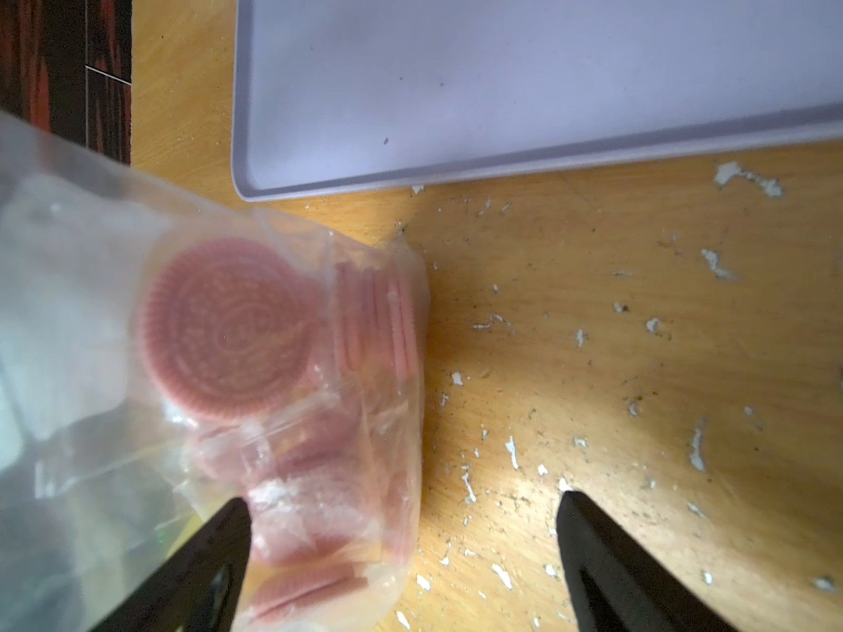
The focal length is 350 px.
Going 30 cm along the direction the fingers point: short of the tray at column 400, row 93 still? True or false?

false

To aim straight at the tray, how far up or down in the gripper frame should the gripper travel (cm)?

10.1 cm up

